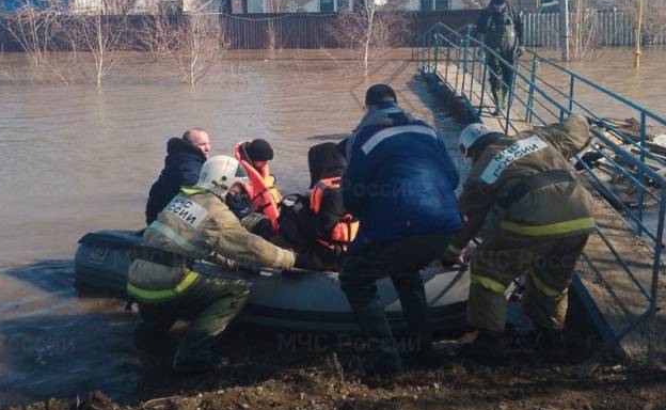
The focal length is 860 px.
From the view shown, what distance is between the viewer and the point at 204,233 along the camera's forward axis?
5474mm

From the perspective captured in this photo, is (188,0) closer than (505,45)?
No

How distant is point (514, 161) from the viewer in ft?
17.3

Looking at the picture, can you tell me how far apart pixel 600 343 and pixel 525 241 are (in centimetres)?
90

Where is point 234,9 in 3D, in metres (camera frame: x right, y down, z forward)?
(-4.79, -9.50, 41.90)

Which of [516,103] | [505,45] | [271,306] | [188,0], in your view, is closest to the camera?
[271,306]

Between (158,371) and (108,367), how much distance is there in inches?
15.6

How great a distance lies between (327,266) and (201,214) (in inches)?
52.3

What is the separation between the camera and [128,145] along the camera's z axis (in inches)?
575

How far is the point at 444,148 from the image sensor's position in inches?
205

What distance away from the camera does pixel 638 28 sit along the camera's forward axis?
78.7 ft

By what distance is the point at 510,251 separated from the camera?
210 inches

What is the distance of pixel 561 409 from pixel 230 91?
56.4ft

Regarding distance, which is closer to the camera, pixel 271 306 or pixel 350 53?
pixel 271 306

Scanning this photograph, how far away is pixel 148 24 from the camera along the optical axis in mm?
29618

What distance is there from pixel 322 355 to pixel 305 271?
0.70 m

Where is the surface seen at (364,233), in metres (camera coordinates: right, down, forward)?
(0.18, 0.16, 5.02)

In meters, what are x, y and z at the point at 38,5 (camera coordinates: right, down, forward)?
(-9.70, -6.57, 28.46)

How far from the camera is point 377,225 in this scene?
4.95 meters

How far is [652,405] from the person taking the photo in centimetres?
458

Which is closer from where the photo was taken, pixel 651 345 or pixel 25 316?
pixel 651 345

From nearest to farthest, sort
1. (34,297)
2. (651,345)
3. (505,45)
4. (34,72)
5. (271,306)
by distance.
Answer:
1. (651,345)
2. (271,306)
3. (34,297)
4. (505,45)
5. (34,72)

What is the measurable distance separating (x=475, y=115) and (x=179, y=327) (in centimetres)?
686
